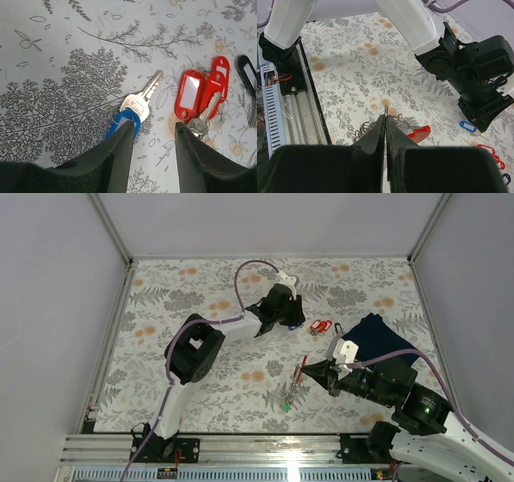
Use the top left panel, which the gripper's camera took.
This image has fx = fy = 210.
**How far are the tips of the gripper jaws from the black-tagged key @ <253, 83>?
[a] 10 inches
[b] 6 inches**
[b] 6 inches

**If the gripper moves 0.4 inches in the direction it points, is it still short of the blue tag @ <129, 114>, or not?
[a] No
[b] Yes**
[b] Yes

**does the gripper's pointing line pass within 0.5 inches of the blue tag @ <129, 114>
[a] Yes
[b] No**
[b] No

